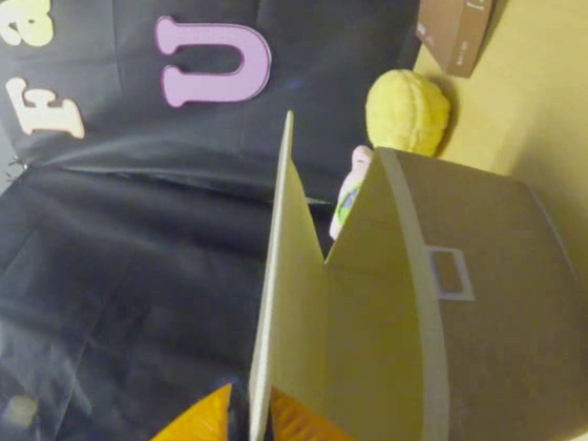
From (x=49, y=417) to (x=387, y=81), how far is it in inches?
41.41

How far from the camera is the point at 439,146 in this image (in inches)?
19.33

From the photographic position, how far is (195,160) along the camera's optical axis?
42.45 inches

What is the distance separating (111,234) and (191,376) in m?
0.552

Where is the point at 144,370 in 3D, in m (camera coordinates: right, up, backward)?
(-0.339, -0.394, -0.669)

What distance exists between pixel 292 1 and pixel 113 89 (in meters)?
0.587

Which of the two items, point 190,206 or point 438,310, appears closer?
point 438,310

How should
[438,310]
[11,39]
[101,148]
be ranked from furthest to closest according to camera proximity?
[101,148]
[11,39]
[438,310]

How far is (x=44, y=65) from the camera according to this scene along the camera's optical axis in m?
0.753

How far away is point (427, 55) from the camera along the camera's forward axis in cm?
52.6

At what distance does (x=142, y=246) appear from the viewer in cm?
92.5

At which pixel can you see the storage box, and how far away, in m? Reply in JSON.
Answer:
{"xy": [506, 322], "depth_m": 0.161}

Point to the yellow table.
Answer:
[580, 144]

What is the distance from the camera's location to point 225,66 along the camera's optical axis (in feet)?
2.619

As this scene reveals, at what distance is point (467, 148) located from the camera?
41.8 cm

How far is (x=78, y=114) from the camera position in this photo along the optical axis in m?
0.931

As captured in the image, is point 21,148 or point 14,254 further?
point 21,148

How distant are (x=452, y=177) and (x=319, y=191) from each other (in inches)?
34.85

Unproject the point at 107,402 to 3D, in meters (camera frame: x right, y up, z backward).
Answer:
(-0.414, -0.471, -0.593)

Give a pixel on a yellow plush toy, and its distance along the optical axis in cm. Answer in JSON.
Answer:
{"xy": [406, 110], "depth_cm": 44.7}
